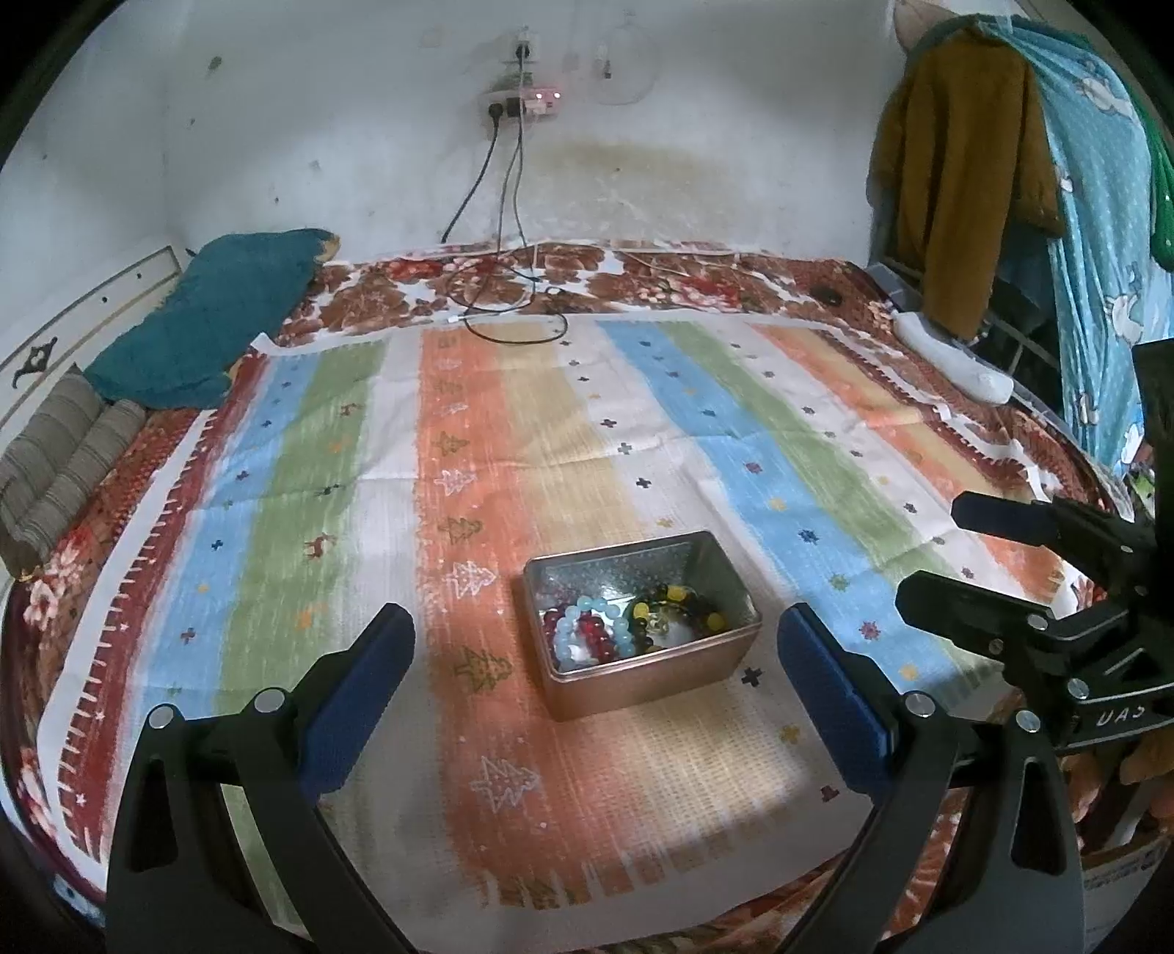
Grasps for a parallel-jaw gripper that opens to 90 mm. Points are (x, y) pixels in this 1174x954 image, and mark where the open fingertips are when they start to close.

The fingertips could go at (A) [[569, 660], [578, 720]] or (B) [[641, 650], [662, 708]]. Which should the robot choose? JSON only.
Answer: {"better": "B", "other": "off_balance"}

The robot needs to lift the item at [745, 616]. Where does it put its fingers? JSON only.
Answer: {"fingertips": [[655, 647], [671, 704]]}

